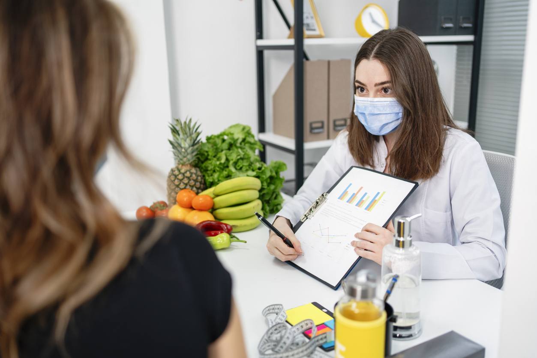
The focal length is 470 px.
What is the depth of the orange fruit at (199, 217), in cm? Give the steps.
Edges: (184, 221), (212, 214)
Real span ≈ 9.3 cm
Span in the image = sqrt((212 - 184)^2 + (221 - 214)^2) = 29 px
Depth = focal length * real span / span in the image = 470 * 9.3 / 29 = 150.7 cm
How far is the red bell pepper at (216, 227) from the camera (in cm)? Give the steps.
Edges: (196, 226), (232, 227)
Real span ≈ 11.4 cm
Span in the image = sqrt((232 - 196)^2 + (227 - 226)^2) = 36 px
Depth = focal length * real span / span in the image = 470 * 11.4 / 36 = 148.8 cm
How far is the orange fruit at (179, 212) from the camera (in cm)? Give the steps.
Edges: (168, 209), (187, 215)
Real span ≈ 6.5 cm
Span in the image = sqrt((187 - 168)^2 + (215 - 209)^2) = 20 px
Depth = focal length * real span / span in the image = 470 * 6.5 / 20 = 152.8 cm
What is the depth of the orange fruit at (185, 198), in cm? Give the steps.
Edges: (189, 189), (181, 207)
Real span ≈ 6.6 cm
Span in the image = sqrt((189 - 181)^2 + (207 - 189)^2) = 20 px
Depth = focal length * real span / span in the image = 470 * 6.6 / 20 = 155.1 cm
